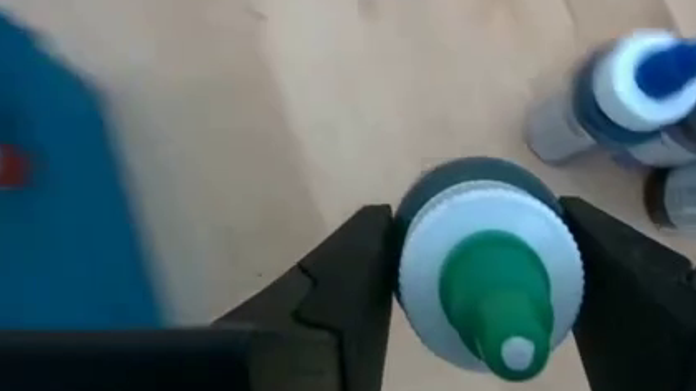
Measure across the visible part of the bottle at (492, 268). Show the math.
Actual span ~ 2.8 cm
Edge pixels: (399, 271), (580, 267)
Span in pixels = sqrt((580 - 399)**2 + (271 - 267)**2) = 181 px
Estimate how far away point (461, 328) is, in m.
0.074
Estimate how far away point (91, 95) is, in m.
0.235
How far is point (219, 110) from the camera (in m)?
0.251
